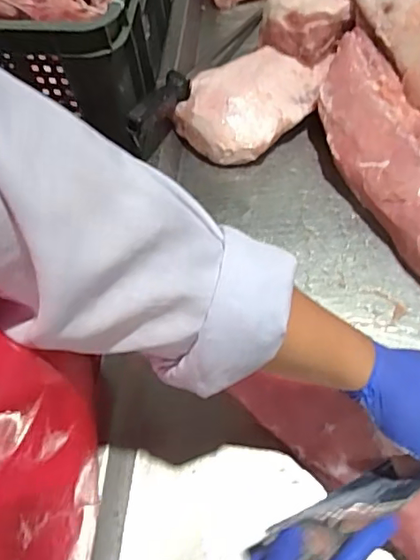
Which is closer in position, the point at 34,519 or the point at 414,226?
the point at 34,519

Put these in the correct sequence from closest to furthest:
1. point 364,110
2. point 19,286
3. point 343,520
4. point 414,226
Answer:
1. point 19,286
2. point 343,520
3. point 414,226
4. point 364,110

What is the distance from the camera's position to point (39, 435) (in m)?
0.342

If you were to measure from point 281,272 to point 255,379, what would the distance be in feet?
0.669

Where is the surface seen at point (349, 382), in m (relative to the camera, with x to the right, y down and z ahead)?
(0.101, 0.073, 0.387)

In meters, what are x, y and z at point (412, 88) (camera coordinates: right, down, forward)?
(0.270, -0.254, 0.699)

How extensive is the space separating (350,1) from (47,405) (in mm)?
661

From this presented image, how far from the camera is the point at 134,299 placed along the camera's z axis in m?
0.336

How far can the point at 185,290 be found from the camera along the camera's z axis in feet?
1.119

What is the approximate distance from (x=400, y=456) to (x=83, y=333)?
0.303 m

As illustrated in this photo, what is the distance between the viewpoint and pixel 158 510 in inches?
20.98

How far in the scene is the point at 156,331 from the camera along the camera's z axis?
1.171ft

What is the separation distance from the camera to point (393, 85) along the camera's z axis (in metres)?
0.697

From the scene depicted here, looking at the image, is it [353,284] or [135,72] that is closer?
[353,284]

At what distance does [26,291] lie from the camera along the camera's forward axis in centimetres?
33.5

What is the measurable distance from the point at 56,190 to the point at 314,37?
0.566m

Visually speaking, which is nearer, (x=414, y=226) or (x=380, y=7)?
(x=414, y=226)

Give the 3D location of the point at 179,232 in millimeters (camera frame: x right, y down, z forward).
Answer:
(-18, -29, 333)

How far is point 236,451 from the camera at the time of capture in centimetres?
56.3

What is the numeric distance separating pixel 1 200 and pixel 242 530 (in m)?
0.387

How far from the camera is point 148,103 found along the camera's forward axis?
0.673m

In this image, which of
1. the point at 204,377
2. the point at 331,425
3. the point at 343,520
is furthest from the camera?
the point at 331,425

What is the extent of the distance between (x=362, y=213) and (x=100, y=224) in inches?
19.04
